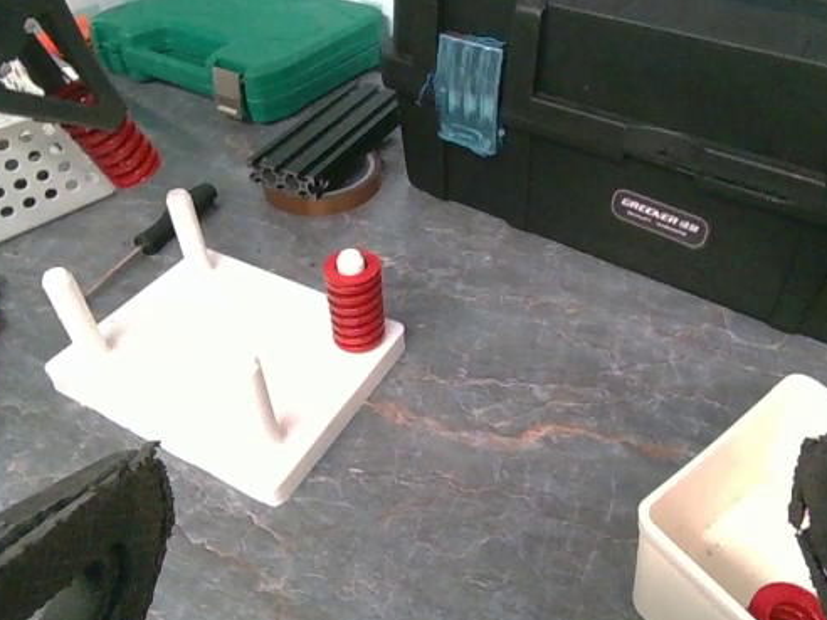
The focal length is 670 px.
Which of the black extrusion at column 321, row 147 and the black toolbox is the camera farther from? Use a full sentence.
Given the black extrusion at column 321, row 147 and the black toolbox, the farther one from the lens is the black extrusion.
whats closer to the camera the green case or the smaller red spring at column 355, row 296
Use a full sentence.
Of the two, the green case and the smaller red spring at column 355, row 296, the one nearest the camera is the smaller red spring.
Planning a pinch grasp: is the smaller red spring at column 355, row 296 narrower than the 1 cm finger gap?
No.
